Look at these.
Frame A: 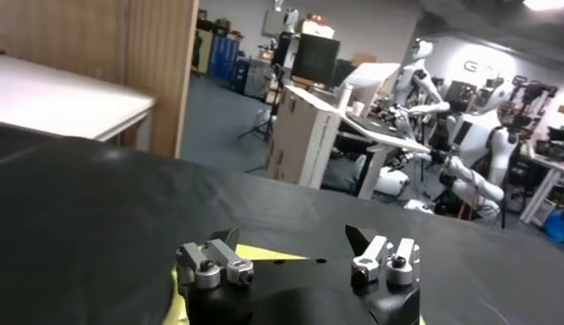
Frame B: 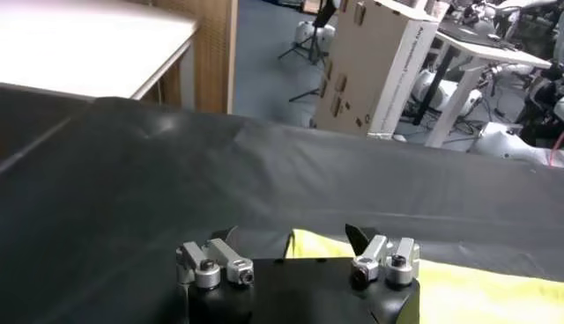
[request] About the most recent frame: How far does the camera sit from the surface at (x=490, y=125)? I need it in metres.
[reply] 2.00
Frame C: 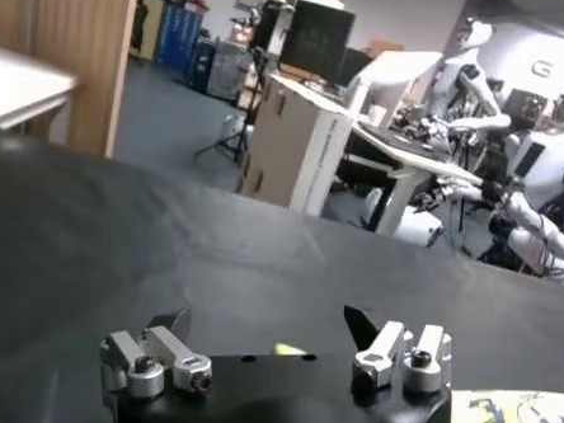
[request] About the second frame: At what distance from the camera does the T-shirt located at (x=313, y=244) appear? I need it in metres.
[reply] 0.26
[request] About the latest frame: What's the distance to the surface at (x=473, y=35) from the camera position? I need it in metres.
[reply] 2.84
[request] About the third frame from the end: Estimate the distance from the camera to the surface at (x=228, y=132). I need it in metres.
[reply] 3.66
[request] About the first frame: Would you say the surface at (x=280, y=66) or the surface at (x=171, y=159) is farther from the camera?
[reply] surface at (x=280, y=66)
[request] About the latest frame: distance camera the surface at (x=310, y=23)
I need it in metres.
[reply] 2.16
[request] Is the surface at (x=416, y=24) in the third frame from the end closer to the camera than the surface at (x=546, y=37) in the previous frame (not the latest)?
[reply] No
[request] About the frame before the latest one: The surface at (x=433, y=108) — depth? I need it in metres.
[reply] 2.63
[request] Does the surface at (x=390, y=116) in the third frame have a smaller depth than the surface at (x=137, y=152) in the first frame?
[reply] No
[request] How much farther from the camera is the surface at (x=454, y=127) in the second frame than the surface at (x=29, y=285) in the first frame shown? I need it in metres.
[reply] 2.23
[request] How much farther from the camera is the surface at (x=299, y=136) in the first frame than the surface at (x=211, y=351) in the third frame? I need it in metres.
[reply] 1.12
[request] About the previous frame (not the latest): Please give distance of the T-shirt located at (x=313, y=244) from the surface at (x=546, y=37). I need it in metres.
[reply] 5.14
